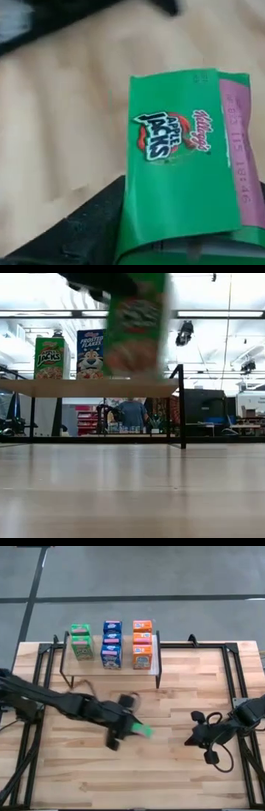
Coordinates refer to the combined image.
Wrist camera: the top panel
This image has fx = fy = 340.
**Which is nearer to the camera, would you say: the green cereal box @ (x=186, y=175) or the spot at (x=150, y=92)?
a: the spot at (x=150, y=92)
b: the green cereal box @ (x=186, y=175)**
b

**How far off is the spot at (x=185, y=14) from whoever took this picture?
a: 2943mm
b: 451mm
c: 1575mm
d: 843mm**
b

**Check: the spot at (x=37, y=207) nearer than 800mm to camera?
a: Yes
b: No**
a

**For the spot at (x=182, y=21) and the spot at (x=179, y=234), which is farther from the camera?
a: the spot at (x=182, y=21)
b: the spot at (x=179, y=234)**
a

